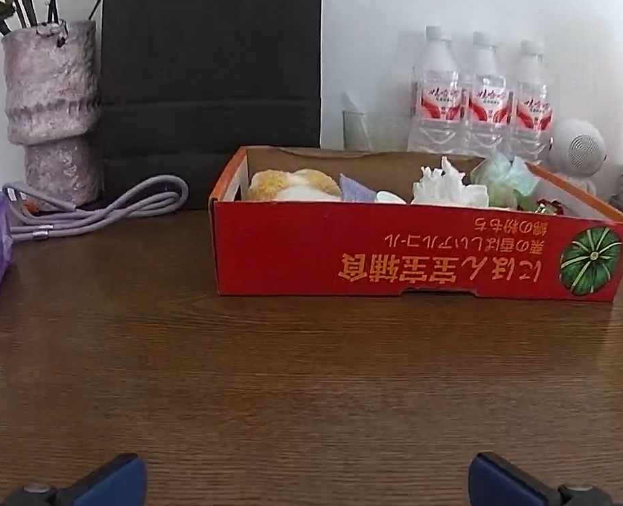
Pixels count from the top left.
Between the spot at pixel [371, 373] and the spot at pixel [42, 183], which is further from where the shot was taken? Reply in plain English.
Answer:
Looks like the spot at pixel [42, 183].
camera to the spot at pixel [554, 334] distance pls
Measure in m. No need to be exact. Reply in plain English.
Answer:
About 0.32m from the camera.
What's the distance to the spot at pixel [318, 345] from the camera position? Measure in m. No need to be exact. Reply in plain English.
Answer:
Depth: 0.30m.
